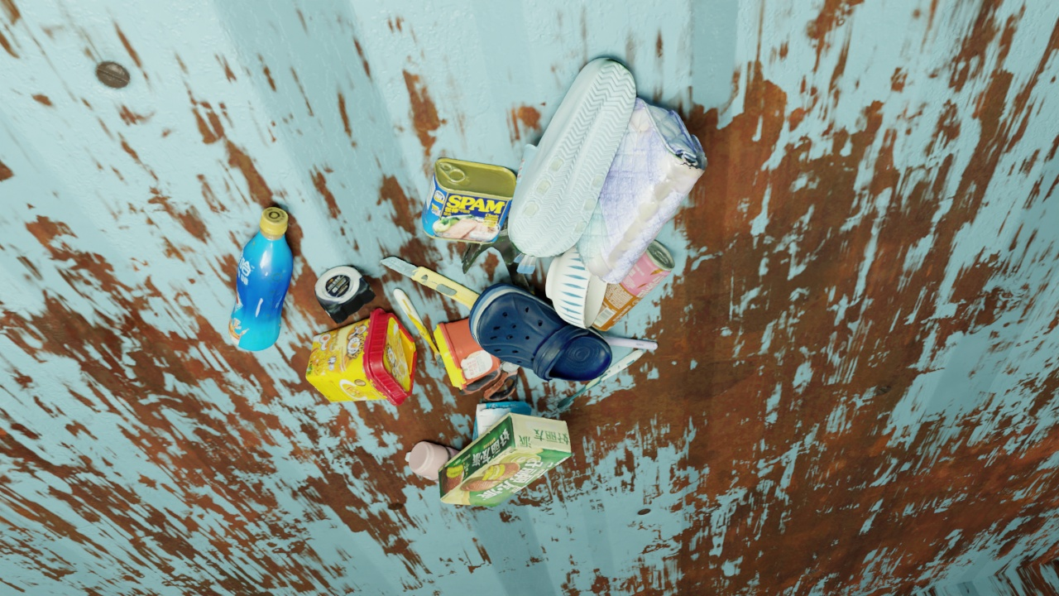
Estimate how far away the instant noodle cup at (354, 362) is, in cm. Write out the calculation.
Opposite edges: (306, 368), (416, 367)
True size ~ 15.5 cm
Apparent size = sqrt((416 - 306)**2 + (368 - 367)**2) = 110 px
Focal length ~ 760 px
Distance = focal length * true size / apparent size = 760 * 15.5 / 110 = 107.1 cm
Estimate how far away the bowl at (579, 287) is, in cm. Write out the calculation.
Opposite edges: (551, 262), (597, 315)
True size ~ 9.5 cm
Apparent size = sqrt((597 - 551)**2 + (315 - 262)**2) = 70 px
Distance = focal length * true size / apparent size = 760 * 9.5 / 70 = 103.1 cm
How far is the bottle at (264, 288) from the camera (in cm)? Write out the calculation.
Opposite edges: (275, 206), (251, 351)
True size ~ 18.3 cm
Apparent size = sqrt((275 - 251)**2 + (351 - 206)**2) = 147 px
Distance = focal length * true size / apparent size = 760 * 18.3 / 147 = 94.6 cm
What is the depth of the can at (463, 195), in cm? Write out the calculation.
Opposite edges: (426, 199), (511, 199)
True size ~ 10.3 cm
Apparent size = 511 - 426 = 85 px
Distance = focal length * true size / apparent size = 760 * 10.3 / 85 = 92.1 cm
